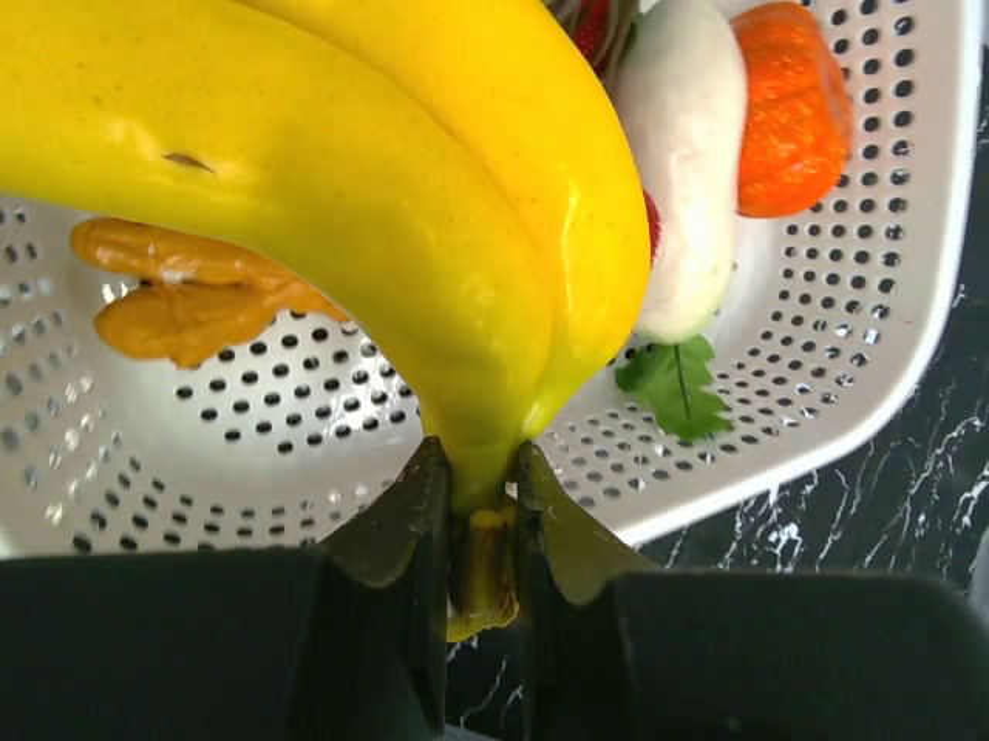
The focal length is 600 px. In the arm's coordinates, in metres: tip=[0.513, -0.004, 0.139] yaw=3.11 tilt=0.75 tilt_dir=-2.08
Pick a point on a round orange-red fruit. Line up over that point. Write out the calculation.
Round orange-red fruit: pixel (791, 110)
Going straight down, the gripper lands at: (384, 368)
Offset right in the picture ~ 0.140 m
Offset up in the picture ~ 0.102 m
Picture right, in the arm's axes = (cos(yaw), sin(yaw)) = (cos(3.11), sin(3.11)) = (-1.000, 0.032)
Picture up, in the arm's axes = (-sin(yaw), cos(yaw)) = (-0.032, -1.000)
Move = offset right * picture right + offset up * picture up = 0.140 * (-1.000, 0.032) + 0.102 * (-0.032, -1.000) = (-0.143, -0.098) m
Target = tip + move = (0.513, -0.004) + (-0.143, -0.098) = (0.370, -0.102) m
Distance to move = sqrt((-0.143)**2 + (-0.098)**2) = 0.173 m
Lined up already (within 0.02 m)? 0.173 >= 0.02, so no
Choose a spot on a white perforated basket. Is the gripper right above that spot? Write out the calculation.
White perforated basket: pixel (866, 355)
Going straight down, the gripper lands at: (384, 368)
Offset right in the picture ~ 0.202 m
Offset up in the picture ~ 0.005 m
Picture right, in the arm's axes = (cos(yaw), sin(yaw)) = (cos(3.11), sin(3.11)) = (-1.000, 0.032)
Picture up, in the arm's axes = (-sin(yaw), cos(yaw)) = (-0.032, -1.000)
Move = offset right * picture right + offset up * picture up = 0.202 * (-1.000, 0.032) + 0.005 * (-0.032, -1.000) = (-0.202, 0.001) m
Target = tip + move = (0.513, -0.004) + (-0.202, 0.001) = (0.311, -0.003) m
Distance to move = sqrt((-0.202)**2 + 0.001**2) = 0.202 m
Lined up (within 0.02 m)? 0.202 >= 0.02, so no
